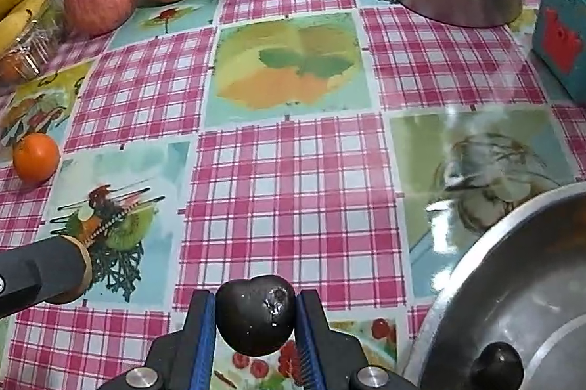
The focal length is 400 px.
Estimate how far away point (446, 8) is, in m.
0.26
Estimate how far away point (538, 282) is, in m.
0.16
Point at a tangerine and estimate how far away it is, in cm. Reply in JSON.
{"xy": [35, 157], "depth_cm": 27.5}
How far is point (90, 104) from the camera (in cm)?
32.4
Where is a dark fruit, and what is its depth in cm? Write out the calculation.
Location: (257, 308)
Edge pixels: (252, 278), (260, 355)
Size in the image = √((260 − 252)² + (355 − 278)²) = 77 px
Actual size ≈ 2.4 cm
Distance = focal length × actual size / size in the image = 400 × 2.4 / 77 = 12.5 cm
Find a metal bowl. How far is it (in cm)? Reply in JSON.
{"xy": [556, 281], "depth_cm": 16.0}
